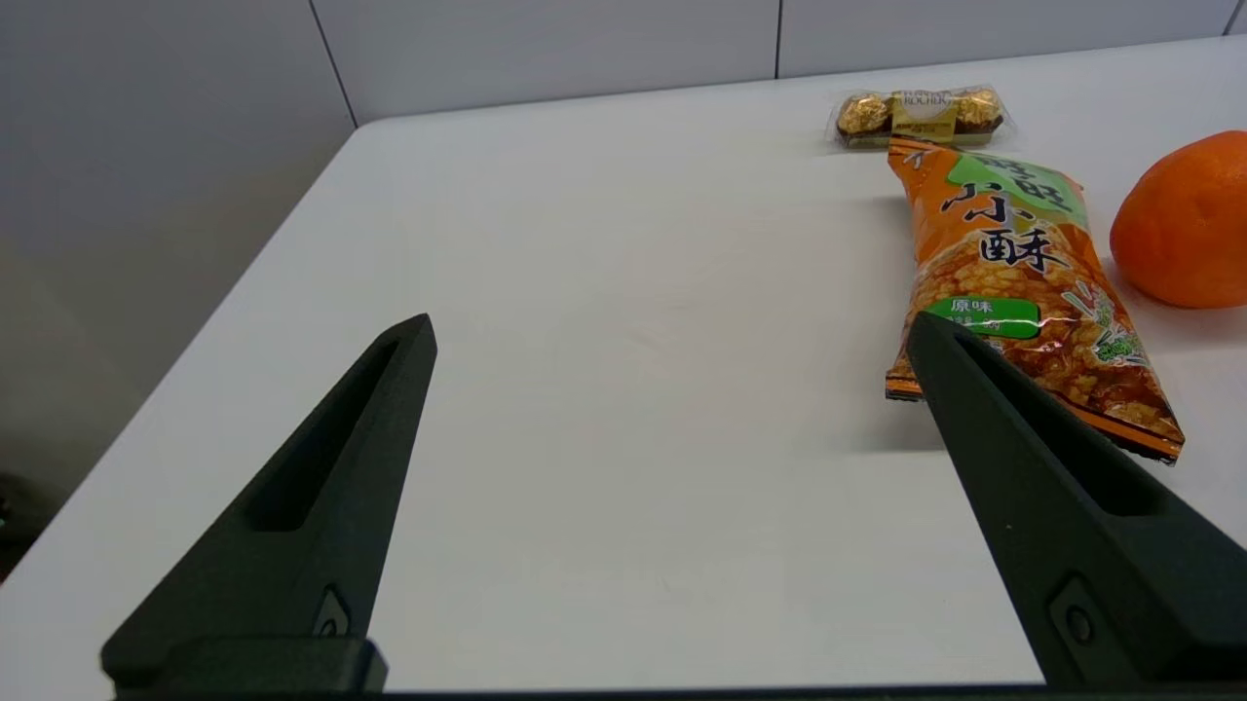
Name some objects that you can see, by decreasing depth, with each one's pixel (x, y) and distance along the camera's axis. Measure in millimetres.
- orange fruit: [1179, 236]; 267 mm
- orange snack bag: [1004, 252]; 260 mm

